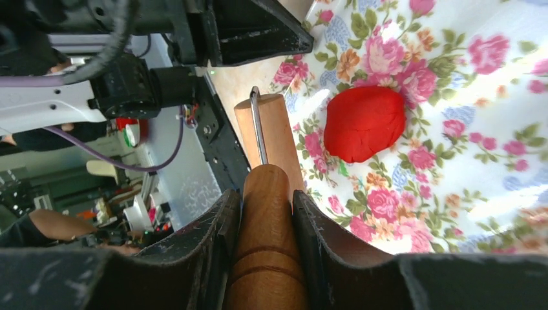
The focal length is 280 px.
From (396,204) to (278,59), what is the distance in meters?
0.181

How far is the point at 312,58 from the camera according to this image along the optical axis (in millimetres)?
251

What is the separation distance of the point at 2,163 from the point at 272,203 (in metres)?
4.983

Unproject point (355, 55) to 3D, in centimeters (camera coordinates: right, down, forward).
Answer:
(6.3, -7.8, 21.5)

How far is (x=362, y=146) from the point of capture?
0.713 feet

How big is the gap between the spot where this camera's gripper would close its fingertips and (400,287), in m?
0.118

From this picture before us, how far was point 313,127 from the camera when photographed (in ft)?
0.892

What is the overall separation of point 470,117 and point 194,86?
385 millimetres

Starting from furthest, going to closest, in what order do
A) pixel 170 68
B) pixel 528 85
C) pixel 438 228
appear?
pixel 170 68
pixel 438 228
pixel 528 85

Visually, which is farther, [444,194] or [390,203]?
[390,203]

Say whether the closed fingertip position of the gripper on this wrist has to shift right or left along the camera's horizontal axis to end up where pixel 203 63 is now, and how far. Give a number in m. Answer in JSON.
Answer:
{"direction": "left", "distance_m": 0.052}

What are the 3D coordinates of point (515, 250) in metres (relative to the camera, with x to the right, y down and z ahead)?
(0.138, 0.053, 0.158)

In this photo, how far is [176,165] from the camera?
0.666 m

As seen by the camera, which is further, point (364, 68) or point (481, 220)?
point (364, 68)

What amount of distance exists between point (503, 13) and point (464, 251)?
5.72 inches

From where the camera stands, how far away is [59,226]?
3.034 ft

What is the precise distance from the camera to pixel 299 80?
0.272 m

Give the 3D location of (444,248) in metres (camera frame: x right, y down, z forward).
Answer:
(0.122, 0.066, 0.198)

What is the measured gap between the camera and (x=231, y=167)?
1.433ft

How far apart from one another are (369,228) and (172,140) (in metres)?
0.520

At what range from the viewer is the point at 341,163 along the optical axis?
255 mm

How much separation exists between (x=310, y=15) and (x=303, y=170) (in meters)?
0.150

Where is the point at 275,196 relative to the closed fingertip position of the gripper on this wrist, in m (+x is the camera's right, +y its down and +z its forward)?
(0.005, -0.002, -0.014)

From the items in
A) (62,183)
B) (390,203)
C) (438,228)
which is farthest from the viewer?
(62,183)

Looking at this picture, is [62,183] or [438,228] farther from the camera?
[62,183]

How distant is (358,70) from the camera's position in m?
0.216

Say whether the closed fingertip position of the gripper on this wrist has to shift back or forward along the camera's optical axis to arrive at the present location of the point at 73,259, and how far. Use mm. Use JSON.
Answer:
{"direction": "back", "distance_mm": 115}
